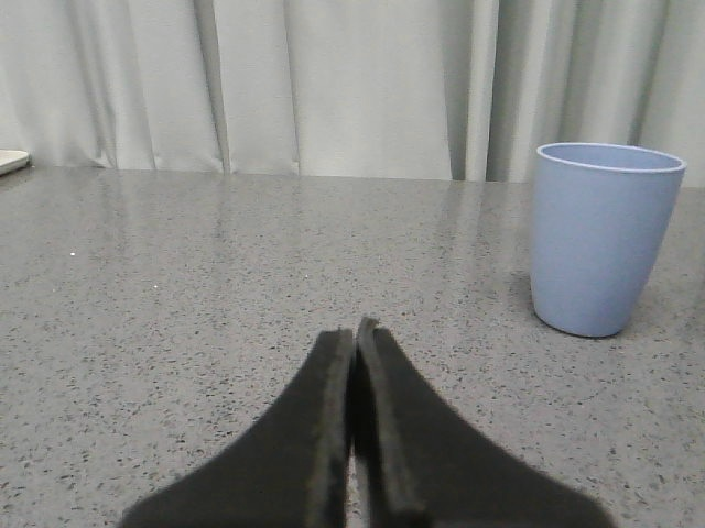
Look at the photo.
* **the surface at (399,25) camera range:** 62.4 cm
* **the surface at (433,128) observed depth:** 67.0 cm
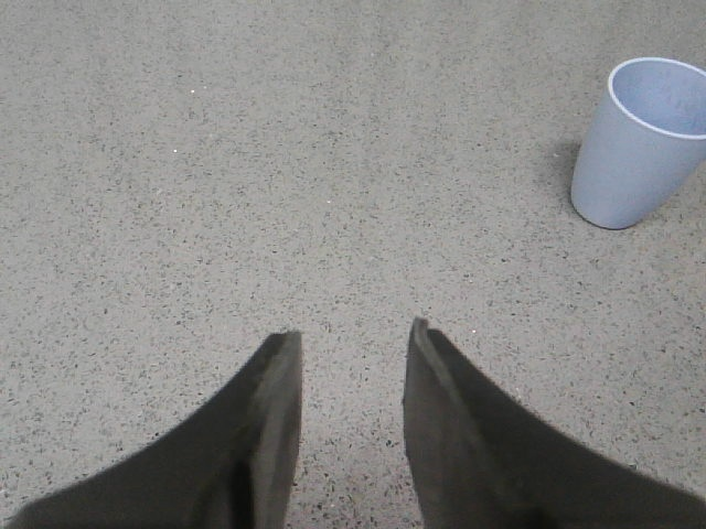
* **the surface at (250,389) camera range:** 9.0 cm
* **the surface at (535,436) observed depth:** 7.5 cm
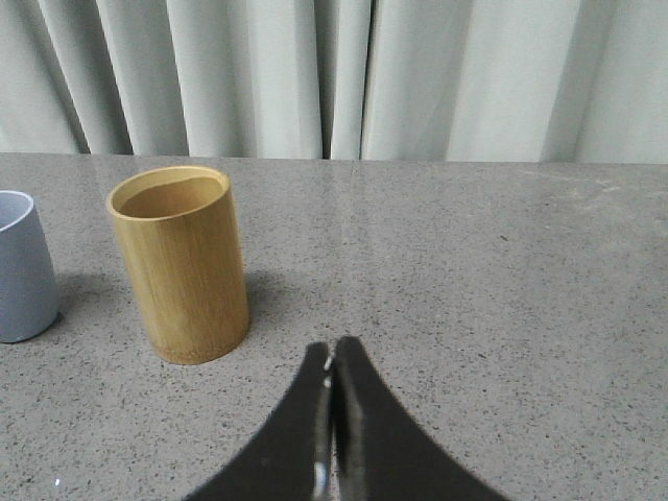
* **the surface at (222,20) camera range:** 65.4 cm
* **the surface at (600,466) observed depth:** 31.1 cm
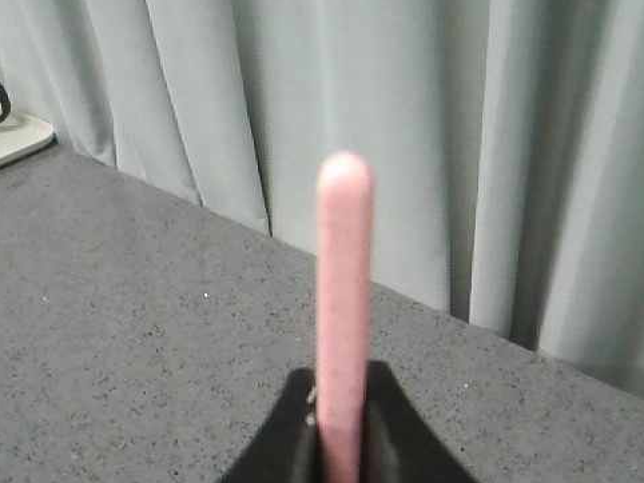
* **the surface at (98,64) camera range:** 70.9 cm
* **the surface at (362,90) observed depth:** 47.9 cm
